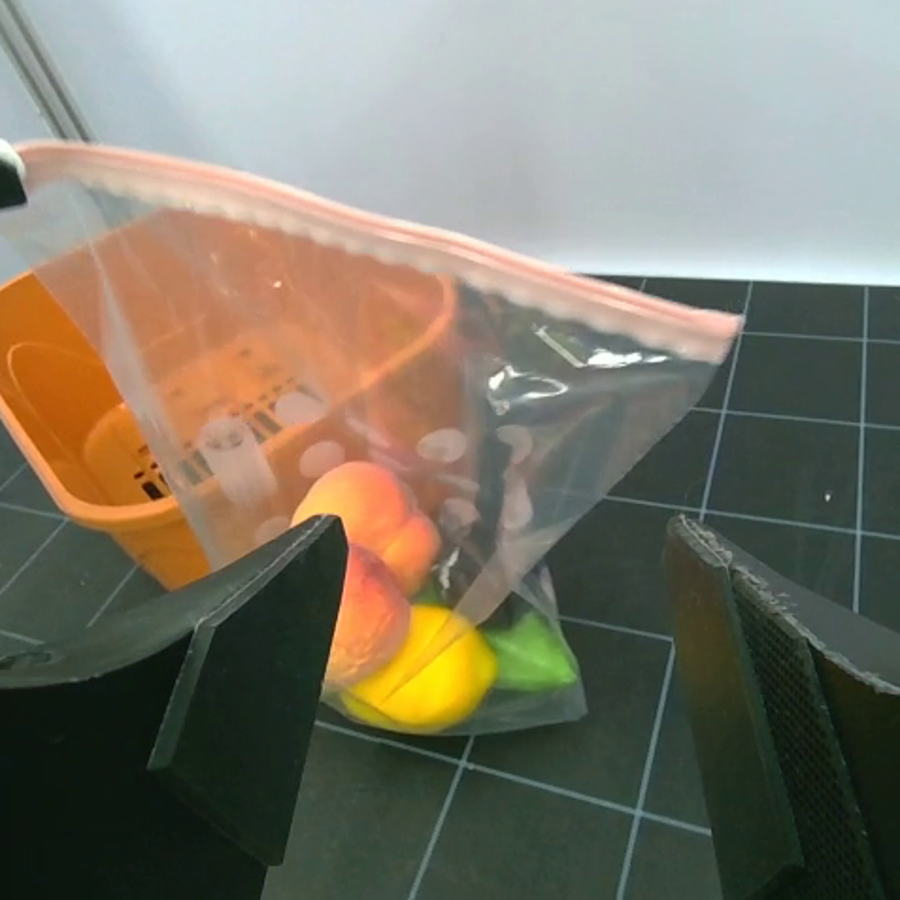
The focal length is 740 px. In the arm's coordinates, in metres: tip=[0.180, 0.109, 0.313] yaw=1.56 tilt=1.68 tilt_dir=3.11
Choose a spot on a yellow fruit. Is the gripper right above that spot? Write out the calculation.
Yellow fruit: pixel (455, 680)
Going straight down, the gripper lands: below the picture
Error right in the picture: about -0.063 m
Error up in the picture: about 0.082 m
Picture right, in the arm's axes = (cos(yaw), sin(yaw)) = (cos(1.56), sin(1.56)) = (0.011, 1.000)
Picture up, in the arm's axes = (-sin(yaw), cos(yaw)) = (-1.000, 0.011)
Move = error right * picture right + error up * picture up = -0.063 * (0.011, 1.000) + 0.082 * (-1.000, 0.011) = (-0.083, -0.062) m
New position = tip + move = (0.180, 0.109) + (-0.083, -0.062) = (0.097, 0.047) m
Distance to move = sqrt((-0.083)^2 + (-0.062)^2) = 0.104 m
Lined up (within 0.02 m)? 0.104 >= 0.02, so no
